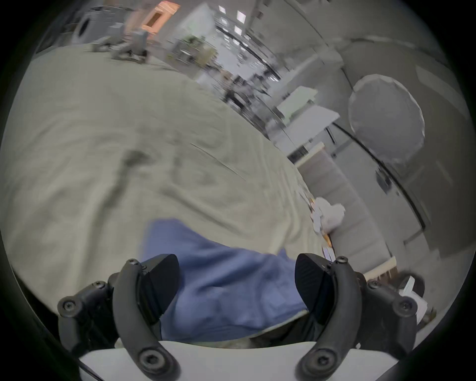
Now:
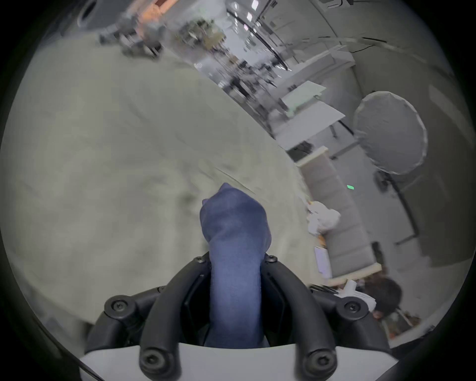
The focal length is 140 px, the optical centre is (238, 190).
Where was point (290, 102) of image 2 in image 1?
[285, 110]
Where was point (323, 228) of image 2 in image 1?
[328, 226]
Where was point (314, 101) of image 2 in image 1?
[309, 106]
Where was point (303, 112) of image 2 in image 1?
[298, 118]
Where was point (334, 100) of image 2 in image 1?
[328, 104]
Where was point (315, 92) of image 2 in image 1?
[308, 96]
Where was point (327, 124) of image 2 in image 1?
[323, 126]
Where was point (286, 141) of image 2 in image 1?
[284, 148]
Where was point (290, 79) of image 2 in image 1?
[284, 88]
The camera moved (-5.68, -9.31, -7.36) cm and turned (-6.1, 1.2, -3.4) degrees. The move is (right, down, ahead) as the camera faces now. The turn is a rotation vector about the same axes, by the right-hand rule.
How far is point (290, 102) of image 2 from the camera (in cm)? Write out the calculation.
Match in image 1: (285, 110)
Lens distortion: too large to triangulate
Estimated depth ≈ 338.6 cm
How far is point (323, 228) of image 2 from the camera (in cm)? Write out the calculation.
Match in image 1: (328, 226)
Lens distortion: too large to triangulate
Estimated depth ≈ 85.5 cm
